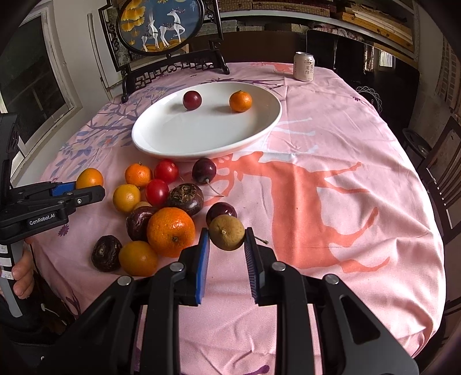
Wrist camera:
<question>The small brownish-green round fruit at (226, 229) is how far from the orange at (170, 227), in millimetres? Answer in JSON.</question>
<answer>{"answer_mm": 57}</answer>
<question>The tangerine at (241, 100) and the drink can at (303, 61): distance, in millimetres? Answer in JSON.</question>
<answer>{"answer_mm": 304}</answer>
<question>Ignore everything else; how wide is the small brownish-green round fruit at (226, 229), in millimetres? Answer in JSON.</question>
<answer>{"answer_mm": 23}</answer>
